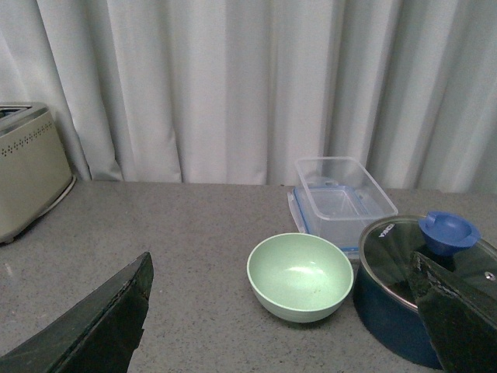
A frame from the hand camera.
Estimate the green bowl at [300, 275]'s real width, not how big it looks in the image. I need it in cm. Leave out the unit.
12.7
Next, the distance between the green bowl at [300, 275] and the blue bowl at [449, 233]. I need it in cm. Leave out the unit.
19.5
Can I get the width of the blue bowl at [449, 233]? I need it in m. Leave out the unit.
0.051
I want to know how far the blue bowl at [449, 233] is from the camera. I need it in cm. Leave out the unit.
33.1
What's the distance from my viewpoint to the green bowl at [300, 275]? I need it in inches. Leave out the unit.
17.3
